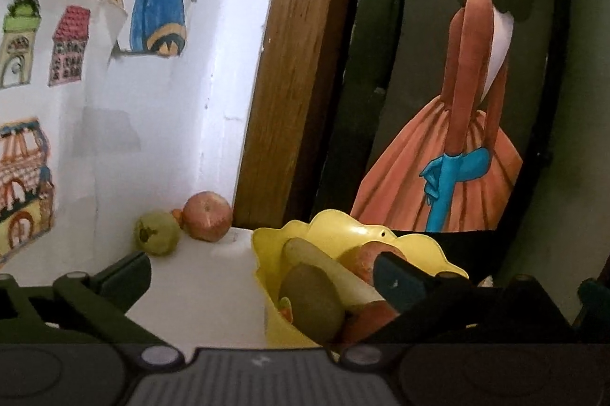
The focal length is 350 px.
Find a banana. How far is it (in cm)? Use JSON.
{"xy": [327, 266], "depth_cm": 27.9}
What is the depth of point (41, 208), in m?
0.239
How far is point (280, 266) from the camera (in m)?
0.287
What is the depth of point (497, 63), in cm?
71.8
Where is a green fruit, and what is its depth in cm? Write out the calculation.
Position in the image: (158, 232)
Edge pixels: (135, 226), (179, 240)
Size in pixels = √((179 - 135)² + (240 - 226)²) = 46 px
Actual size ≈ 5.6 cm
Distance from the camera = focal length × actual size / size in pixels = 350 × 5.6 / 46 = 42.6 cm
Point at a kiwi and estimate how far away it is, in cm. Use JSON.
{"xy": [310, 297], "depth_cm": 23.6}
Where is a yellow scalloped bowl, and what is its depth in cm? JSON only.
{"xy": [358, 231], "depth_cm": 35.9}
